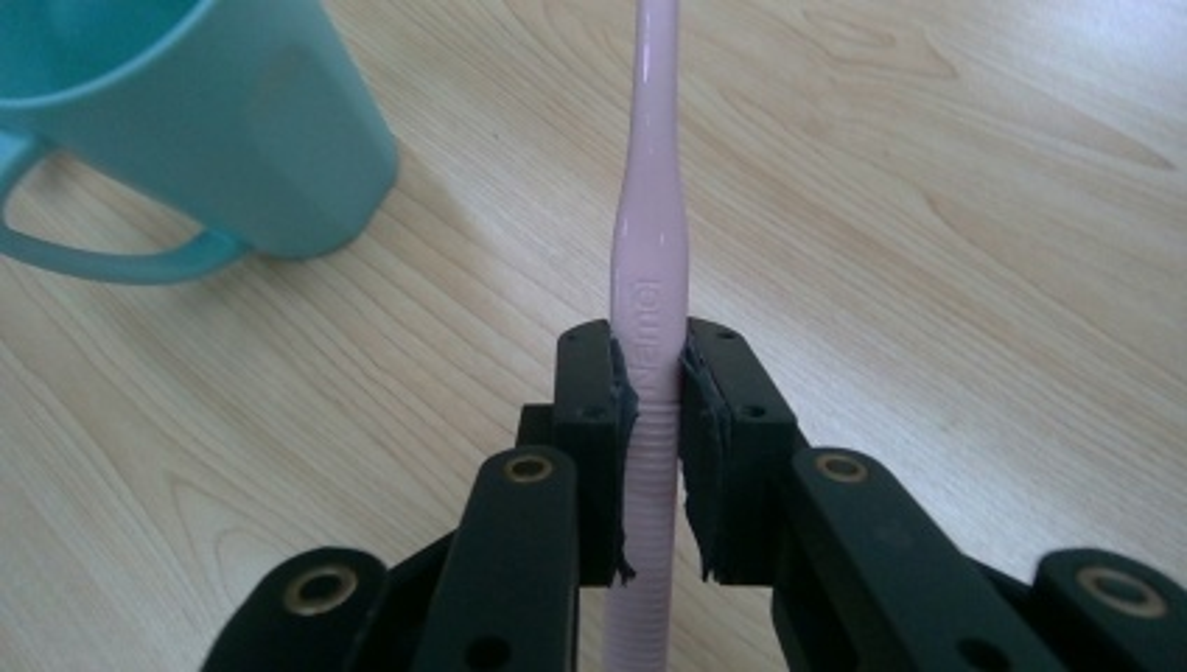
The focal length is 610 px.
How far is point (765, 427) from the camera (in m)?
0.07
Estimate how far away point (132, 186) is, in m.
0.17
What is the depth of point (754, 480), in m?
0.08
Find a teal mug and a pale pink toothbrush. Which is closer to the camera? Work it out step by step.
Teal mug: at (211, 127), depth ≈ 15.7 cm
Pale pink toothbrush: at (650, 239), depth ≈ 9.5 cm
Compare the depths: 9.5 < 15.7
Answer: pale pink toothbrush
